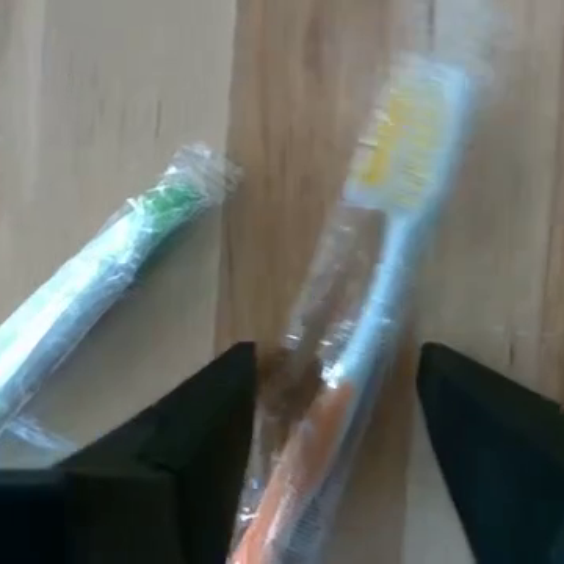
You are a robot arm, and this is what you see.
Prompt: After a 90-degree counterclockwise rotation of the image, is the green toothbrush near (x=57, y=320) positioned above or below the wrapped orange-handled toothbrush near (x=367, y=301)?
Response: below

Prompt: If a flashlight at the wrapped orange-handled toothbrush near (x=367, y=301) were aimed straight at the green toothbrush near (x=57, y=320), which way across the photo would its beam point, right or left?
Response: left

